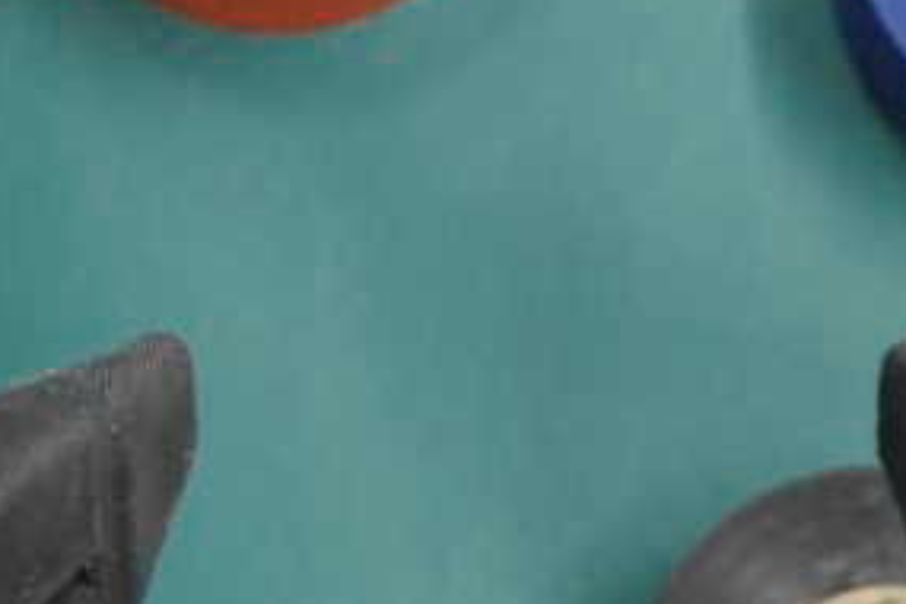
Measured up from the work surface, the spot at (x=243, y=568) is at 0 mm.
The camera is 283 mm above the work surface.
